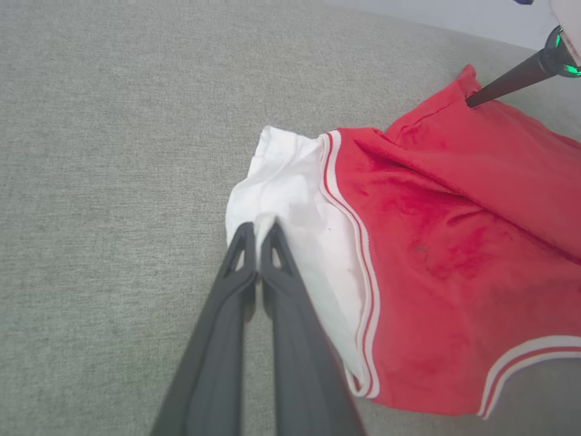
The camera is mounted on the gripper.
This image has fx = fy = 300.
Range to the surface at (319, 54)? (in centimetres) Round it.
29
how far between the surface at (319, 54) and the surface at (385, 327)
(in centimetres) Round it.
26
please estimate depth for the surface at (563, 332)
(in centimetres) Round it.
23
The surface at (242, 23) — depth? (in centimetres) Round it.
29
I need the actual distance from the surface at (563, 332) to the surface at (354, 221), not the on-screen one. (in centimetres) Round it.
19
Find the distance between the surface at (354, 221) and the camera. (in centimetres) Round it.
21
